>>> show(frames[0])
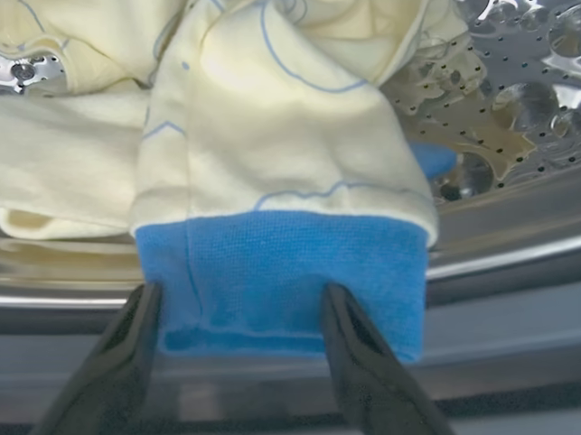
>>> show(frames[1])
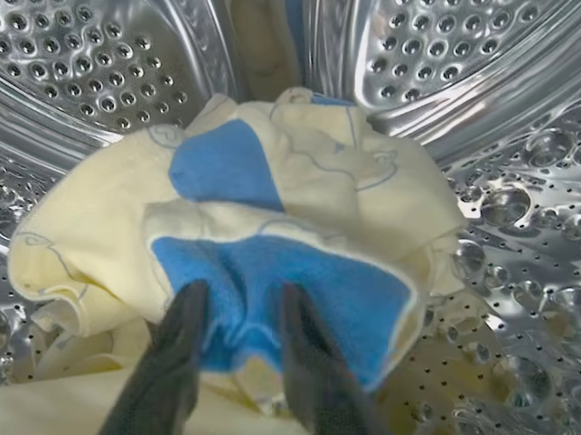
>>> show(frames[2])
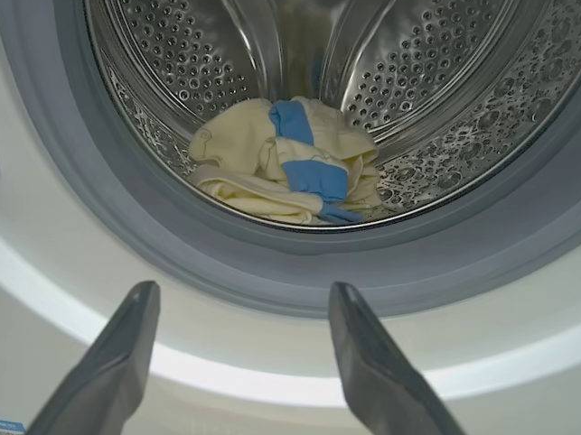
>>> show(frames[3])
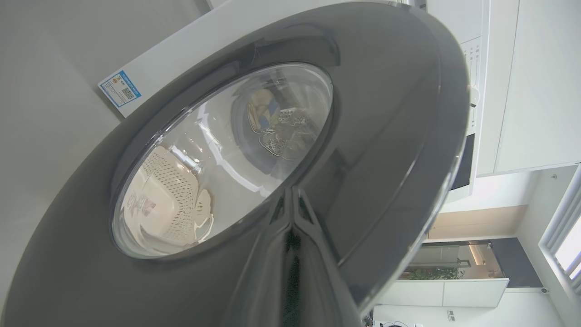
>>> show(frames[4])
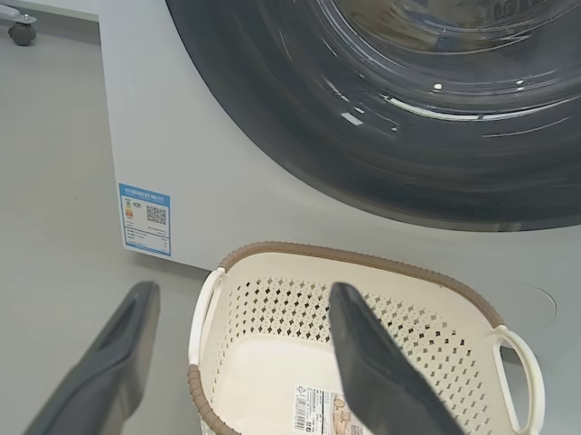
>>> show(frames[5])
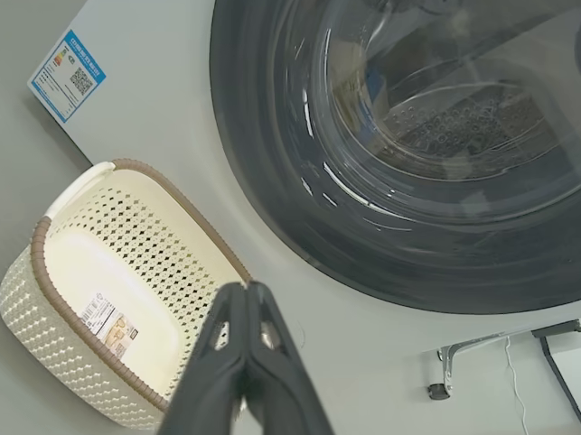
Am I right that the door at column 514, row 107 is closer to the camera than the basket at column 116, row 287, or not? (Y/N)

Y

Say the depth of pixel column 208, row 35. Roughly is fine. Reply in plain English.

Maybe 47 cm.

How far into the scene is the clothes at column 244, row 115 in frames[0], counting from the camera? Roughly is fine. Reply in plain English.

Roughly 13 cm from the viewpoint.

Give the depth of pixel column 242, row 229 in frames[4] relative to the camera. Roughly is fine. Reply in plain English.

It's roughly 53 cm from the lens.

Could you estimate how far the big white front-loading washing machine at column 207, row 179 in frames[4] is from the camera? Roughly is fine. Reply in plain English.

Its depth is about 49 cm.

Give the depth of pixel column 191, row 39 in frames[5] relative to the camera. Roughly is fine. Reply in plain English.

48 cm, roughly.

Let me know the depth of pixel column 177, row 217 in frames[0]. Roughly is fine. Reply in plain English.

Approximately 11 cm.

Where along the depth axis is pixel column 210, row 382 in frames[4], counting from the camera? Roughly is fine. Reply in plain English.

Estimated at 46 cm.

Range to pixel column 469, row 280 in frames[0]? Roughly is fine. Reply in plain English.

Pixel column 469, row 280 in frames[0] sits about 11 cm away.

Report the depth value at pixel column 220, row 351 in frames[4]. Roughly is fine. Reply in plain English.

49 cm or so.

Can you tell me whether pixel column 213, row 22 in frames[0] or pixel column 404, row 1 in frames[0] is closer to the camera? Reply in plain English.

Pixel column 213, row 22 in frames[0] is closer.

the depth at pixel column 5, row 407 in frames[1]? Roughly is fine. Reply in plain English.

I'd estimate 13 cm.

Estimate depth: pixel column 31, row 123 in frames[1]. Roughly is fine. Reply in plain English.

Roughly 29 cm from the viewpoint.

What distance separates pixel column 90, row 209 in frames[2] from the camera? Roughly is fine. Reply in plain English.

I'd say 24 cm.

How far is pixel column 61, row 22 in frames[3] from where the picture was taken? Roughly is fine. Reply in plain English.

Roughly 52 cm from the viewpoint.

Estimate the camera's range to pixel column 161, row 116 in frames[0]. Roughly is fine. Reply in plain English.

Estimated at 13 cm.

